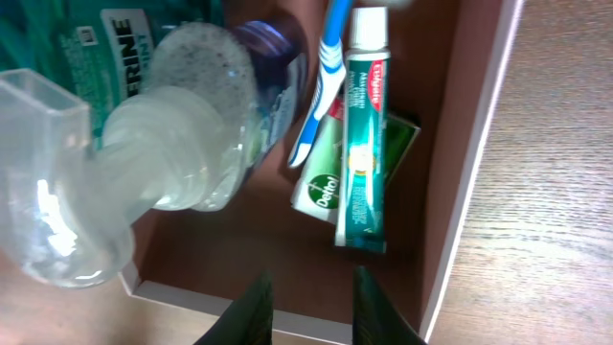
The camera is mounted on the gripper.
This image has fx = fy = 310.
- depth reading for the spot at (132,75): 133 millimetres
- the spot at (36,233) observed depth: 65 millimetres
- sensor-to-spot at (175,181) distance: 100 millimetres
- lens-to-spot at (258,308) distance: 70 millimetres
